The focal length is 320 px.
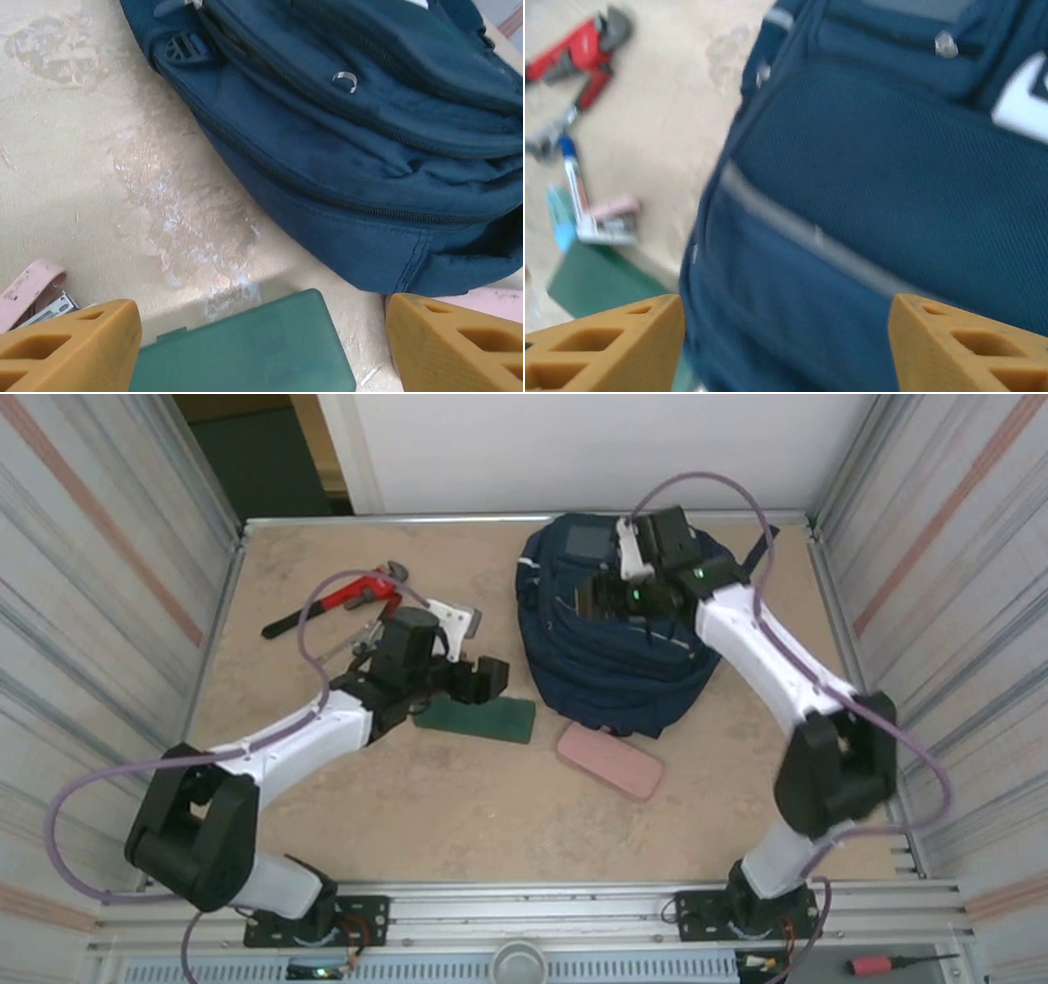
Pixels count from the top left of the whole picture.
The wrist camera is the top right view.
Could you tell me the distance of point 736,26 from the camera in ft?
1.175

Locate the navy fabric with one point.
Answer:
(868, 188)

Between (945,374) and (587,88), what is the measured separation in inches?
18.09

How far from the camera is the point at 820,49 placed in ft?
0.838

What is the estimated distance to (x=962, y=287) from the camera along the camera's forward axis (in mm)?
175

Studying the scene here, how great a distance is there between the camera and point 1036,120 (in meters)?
0.189

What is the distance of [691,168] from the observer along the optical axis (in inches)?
13.40

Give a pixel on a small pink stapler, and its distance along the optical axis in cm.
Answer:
(611, 208), 33.7 cm

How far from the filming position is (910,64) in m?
0.224

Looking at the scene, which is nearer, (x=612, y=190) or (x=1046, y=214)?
(x=1046, y=214)

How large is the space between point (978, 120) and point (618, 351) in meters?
0.218

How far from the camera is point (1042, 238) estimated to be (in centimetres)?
17.1

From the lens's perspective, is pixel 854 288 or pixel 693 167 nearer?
pixel 854 288

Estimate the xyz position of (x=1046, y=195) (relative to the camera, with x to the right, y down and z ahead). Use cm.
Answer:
(14.6, 0.1, 17.8)

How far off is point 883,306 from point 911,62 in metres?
0.164

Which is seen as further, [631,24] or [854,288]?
[631,24]

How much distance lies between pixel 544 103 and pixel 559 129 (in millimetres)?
72

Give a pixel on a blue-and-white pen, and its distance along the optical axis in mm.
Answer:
(575, 183), 375 mm

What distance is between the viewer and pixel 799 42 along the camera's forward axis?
0.864ft

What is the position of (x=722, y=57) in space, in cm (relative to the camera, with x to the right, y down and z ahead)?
(-6.9, -15.2, 35.6)
